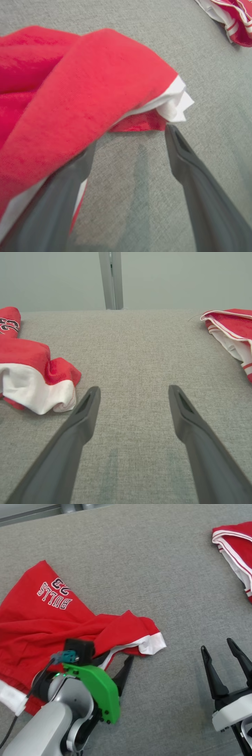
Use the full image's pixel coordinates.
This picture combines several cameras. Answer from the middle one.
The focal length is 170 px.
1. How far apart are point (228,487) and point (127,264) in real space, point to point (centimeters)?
The distance from point (228,487) to point (127,264) is 68.1 cm.
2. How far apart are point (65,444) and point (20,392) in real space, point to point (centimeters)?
The distance from point (65,444) to point (20,392) is 10.6 cm.
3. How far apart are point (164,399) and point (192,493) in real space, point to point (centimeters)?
The distance from point (164,399) to point (192,493) is 8.3 cm.
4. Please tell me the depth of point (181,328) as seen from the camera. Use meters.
In camera coordinates, point (181,328) has a depth of 0.286 m.
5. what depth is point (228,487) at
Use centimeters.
From where the picture was taken, point (228,487) is about 5.4 cm away.
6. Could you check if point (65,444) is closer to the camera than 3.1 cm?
Nope.
